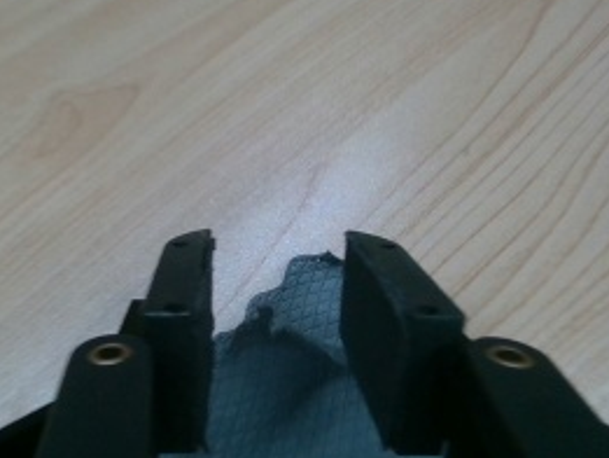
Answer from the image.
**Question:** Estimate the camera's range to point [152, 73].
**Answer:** around 16.1 centimetres

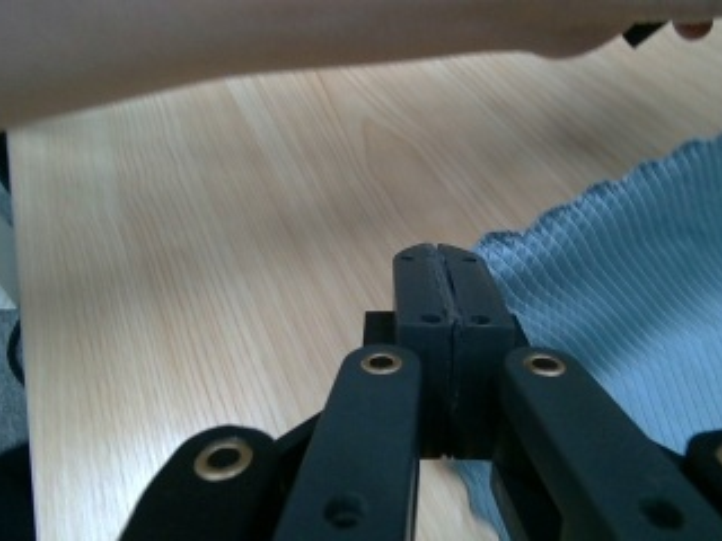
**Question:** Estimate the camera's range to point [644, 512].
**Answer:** around 4.5 centimetres

